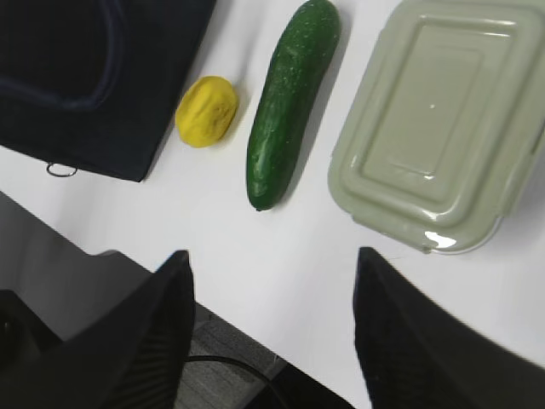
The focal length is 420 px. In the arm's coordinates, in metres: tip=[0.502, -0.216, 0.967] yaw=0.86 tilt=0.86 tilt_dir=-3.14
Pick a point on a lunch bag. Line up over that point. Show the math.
Lunch bag: at (94, 81)
Where the gripper would land: (442, 269)
Gap right in the image ≈ -0.226 m
Gap up in the image ≈ 0.150 m
Image right, in the arm's axes = (cos(yaw), sin(yaw)) = (cos(0.86), sin(0.86)) = (0.652, 0.758)
Image up, in the arm's axes = (-sin(yaw), cos(yaw)) = (-0.758, 0.652)
Move = gap right × image right + gap up × image up = -0.226 × (0.652, 0.758) + 0.150 × (-0.758, 0.652) = (-0.261, -0.074) m
New position = tip + move = (0.502, -0.216) + (-0.261, -0.074) = (0.241, -0.290) m
Length of the move = √((-0.261)² + (-0.074)²) = 0.271 m
Already lined up (within 0.02 m)? 0.271 ≥ 0.02, so no
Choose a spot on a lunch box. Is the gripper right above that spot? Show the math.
Lunch box: at (438, 128)
Where the gripper would land: (442, 269)
Gap right in the image ≈ 0.018 m
Gap up in the image ≈ 0.077 m
Image right, in the arm's axes = (cos(yaw), sin(yaw)) = (cos(0.86), sin(0.86)) = (0.652, 0.758)
Image up, in the arm's axes = (-sin(yaw), cos(yaw)) = (-0.758, 0.652)
Move = gap right × image right + gap up × image up = 0.018 × (0.652, 0.758) + 0.077 × (-0.758, 0.652) = (-0.047, 0.064) m
New position = tip + move = (0.502, -0.216) + (-0.047, 0.064) = (0.455, -0.152) m
Length of the move = √((-0.047)² + 0.064²) = 0.079 m
Lined up (within 0.02 m)? 0.079 ≥ 0.02, so no
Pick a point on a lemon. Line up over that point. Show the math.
Lemon: at (205, 112)
Where the gripper would land: (442, 269)
Gap right in the image ≈ -0.183 m
Gap up in the image ≈ 0.139 m
Image right, in the arm's axes = (cos(yaw), sin(yaw)) = (cos(0.86), sin(0.86)) = (0.652, 0.758)
Image up, in the arm's axes = (-sin(yaw), cos(yaw)) = (-0.758, 0.652)
Move = gap right × image right + gap up × image up = -0.183 × (0.652, 0.758) + 0.139 × (-0.758, 0.652) = (-0.225, -0.048) m
New position = tip + move = (0.502, -0.216) + (-0.225, -0.048) = (0.277, -0.264) m
Length of the move = √((-0.225)² + (-0.048)²) = 0.230 m
Already lined up (within 0.02 m)? 0.230 ≥ 0.02, so no
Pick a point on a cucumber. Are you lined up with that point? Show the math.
Cucumber: at (291, 97)
Where the gripper would land: (442, 269)
Gap right in the image ≈ -0.094 m
Gap up in the image ≈ 0.132 m
Image right, in the arm's axes = (cos(yaw), sin(yaw)) = (cos(0.86), sin(0.86)) = (0.652, 0.758)
Image up, in the arm's axes = (-sin(yaw), cos(yaw)) = (-0.758, 0.652)
Move = gap right × image right + gap up × image up = -0.094 × (0.652, 0.758) + 0.132 × (-0.758, 0.652) = (-0.161, 0.015) m
New position = tip + move = (0.502, -0.216) + (-0.161, 0.015) = (0.341, -0.201) m
Length of the move = √((-0.161)² + 0.015²) = 0.162 m
Lined up (within 0.02 m)? 0.162 ≥ 0.02, so no
